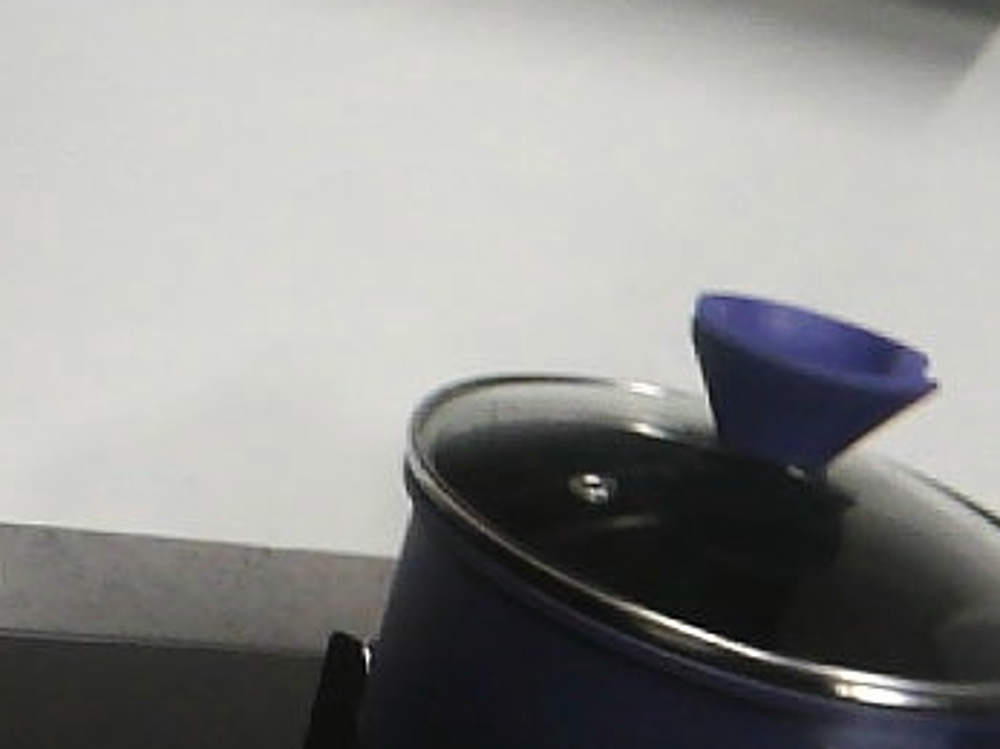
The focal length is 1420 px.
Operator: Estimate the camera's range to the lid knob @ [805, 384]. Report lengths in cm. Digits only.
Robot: 29.9
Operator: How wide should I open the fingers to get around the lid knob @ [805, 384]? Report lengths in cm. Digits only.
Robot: 4.2
